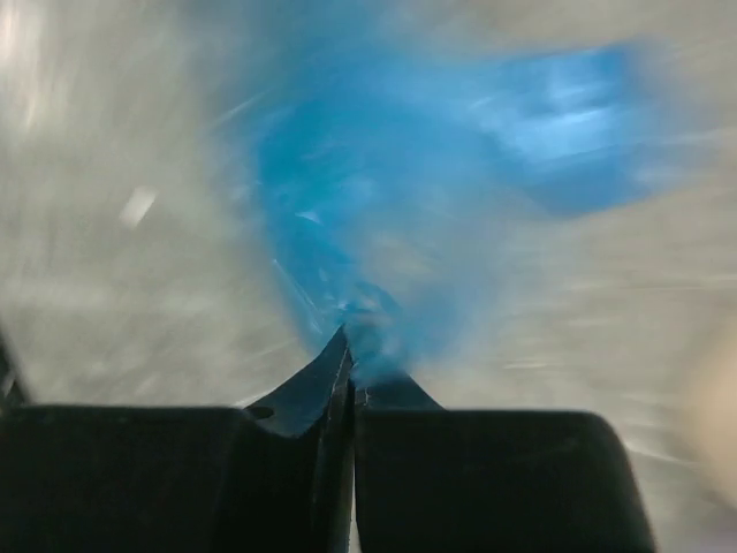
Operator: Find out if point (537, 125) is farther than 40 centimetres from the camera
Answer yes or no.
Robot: no
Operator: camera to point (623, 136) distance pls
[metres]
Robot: roughly 0.29 metres
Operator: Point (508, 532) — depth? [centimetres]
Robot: roughly 3 centimetres
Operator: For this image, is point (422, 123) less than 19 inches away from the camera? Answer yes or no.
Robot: yes
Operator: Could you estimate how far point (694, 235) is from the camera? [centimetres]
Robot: roughly 34 centimetres
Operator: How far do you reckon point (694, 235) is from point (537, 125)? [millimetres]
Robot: roughly 167 millimetres
